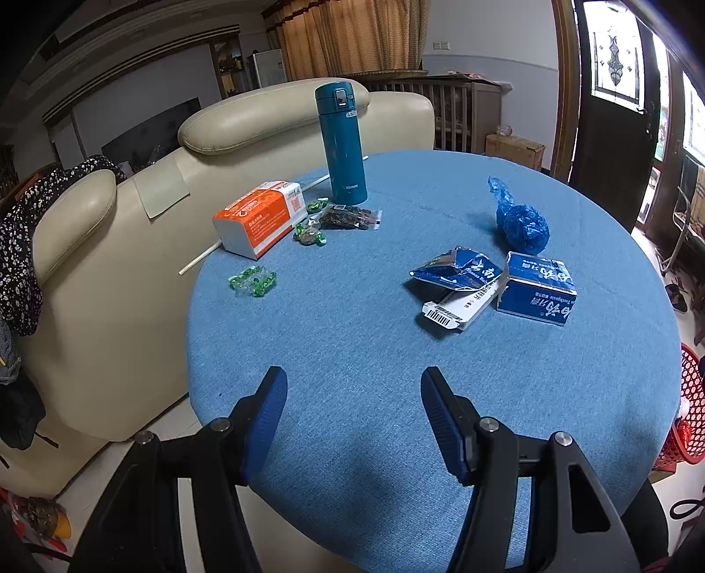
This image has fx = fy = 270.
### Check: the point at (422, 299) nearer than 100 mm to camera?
no

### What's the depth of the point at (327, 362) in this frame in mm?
approx. 247 mm

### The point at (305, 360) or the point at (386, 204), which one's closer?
the point at (305, 360)

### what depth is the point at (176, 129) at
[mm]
approx. 2593 mm

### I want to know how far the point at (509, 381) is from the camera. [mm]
approx. 205 mm

